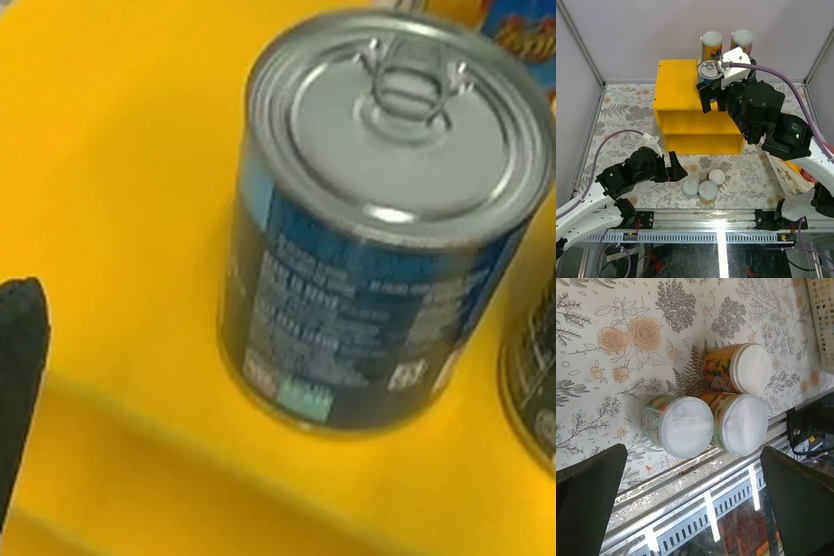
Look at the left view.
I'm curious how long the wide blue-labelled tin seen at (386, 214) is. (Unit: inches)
Roughly 5.2 inches
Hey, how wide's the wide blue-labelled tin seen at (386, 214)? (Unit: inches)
Roughly 3.1 inches
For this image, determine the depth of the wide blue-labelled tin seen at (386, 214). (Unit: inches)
Roughly 9.3 inches
